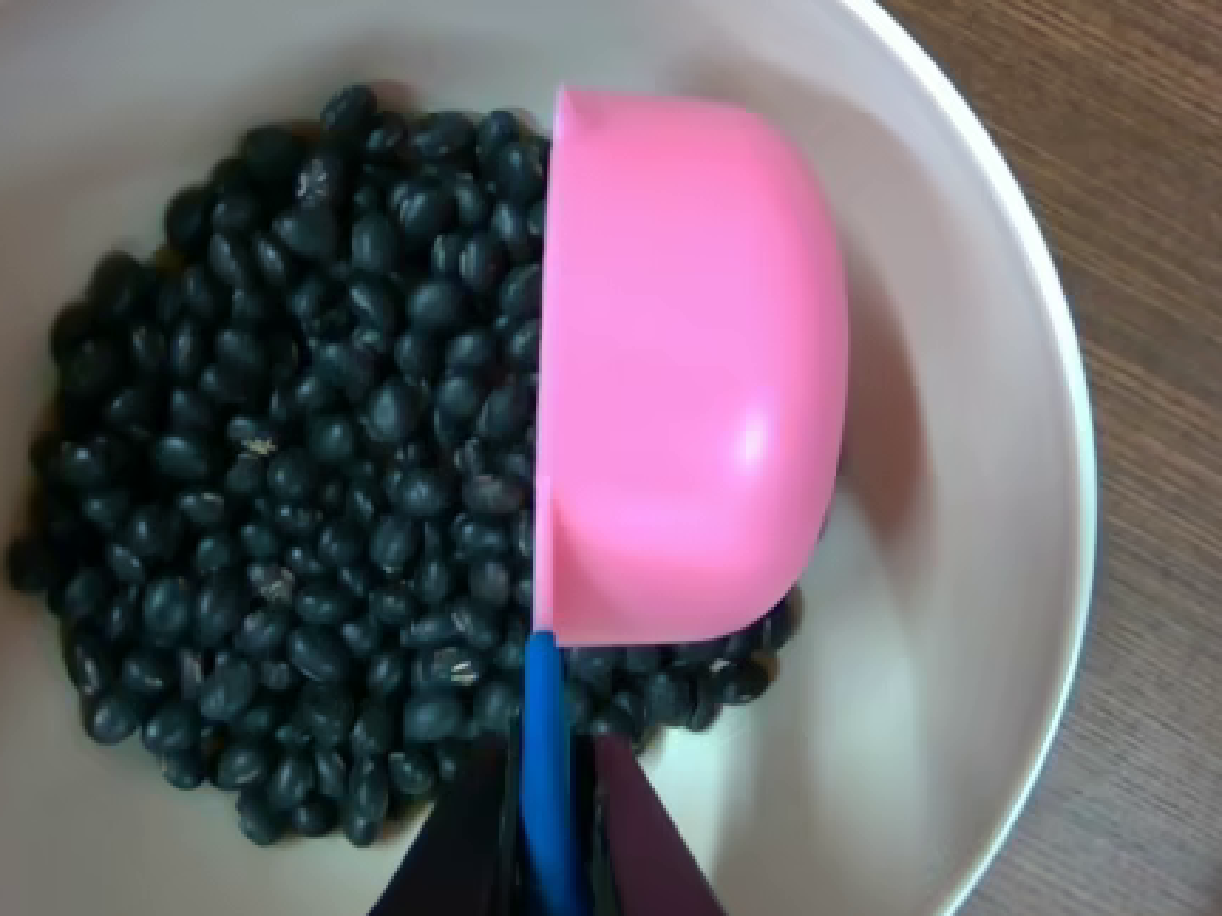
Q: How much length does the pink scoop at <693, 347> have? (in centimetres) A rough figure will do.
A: 7 cm
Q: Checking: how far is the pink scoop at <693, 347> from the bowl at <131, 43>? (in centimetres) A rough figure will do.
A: 9 cm
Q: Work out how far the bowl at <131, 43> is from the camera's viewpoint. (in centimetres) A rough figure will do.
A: 13 cm
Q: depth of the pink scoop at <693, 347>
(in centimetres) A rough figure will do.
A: 11 cm
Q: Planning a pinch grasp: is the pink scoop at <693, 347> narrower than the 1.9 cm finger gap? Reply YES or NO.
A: NO
